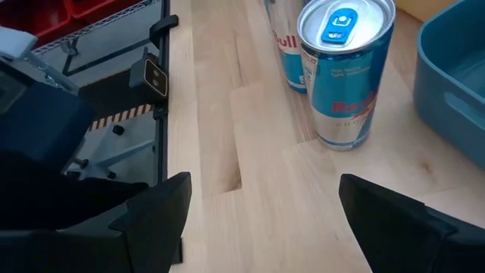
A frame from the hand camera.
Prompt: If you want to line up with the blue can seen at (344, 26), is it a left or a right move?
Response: right

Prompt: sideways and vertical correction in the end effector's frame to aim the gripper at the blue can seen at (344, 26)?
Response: right: 4.7 centimetres and up: 6.7 centimetres

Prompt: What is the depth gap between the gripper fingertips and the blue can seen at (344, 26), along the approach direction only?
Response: roughly 5.6 centimetres

